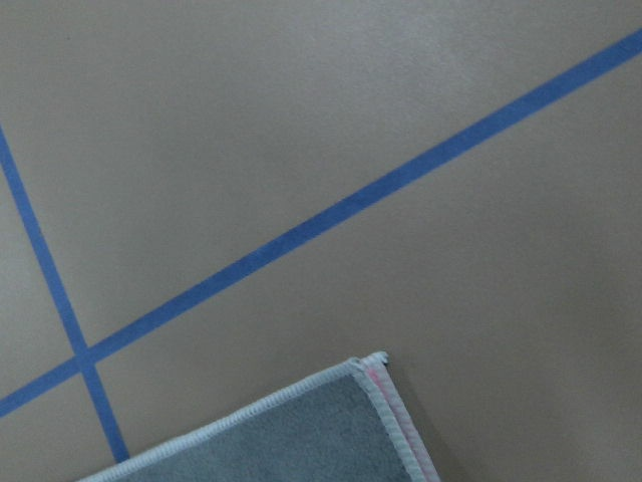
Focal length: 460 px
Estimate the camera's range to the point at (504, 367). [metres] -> 0.212
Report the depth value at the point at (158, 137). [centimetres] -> 27.0
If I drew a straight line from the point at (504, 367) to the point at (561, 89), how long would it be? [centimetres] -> 13.1
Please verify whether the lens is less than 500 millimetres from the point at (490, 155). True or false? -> true
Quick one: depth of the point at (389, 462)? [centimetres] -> 21.6
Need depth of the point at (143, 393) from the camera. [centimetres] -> 26.0
